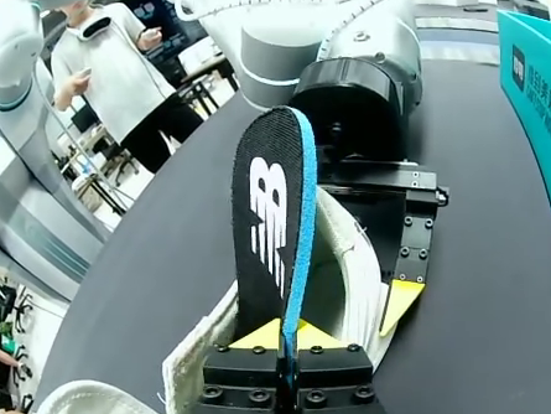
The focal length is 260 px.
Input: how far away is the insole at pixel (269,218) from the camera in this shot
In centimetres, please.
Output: Roughly 11.5 centimetres from the viewpoint.
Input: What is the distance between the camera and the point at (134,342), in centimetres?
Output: It's about 24.2 centimetres away.
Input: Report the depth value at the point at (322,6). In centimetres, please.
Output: Its depth is about 22.4 centimetres.
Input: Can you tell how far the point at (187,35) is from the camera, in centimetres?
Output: Its depth is about 204.1 centimetres.
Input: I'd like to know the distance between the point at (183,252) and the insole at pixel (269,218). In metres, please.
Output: It comes to 0.229 metres.
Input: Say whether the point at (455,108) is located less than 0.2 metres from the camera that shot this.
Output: no
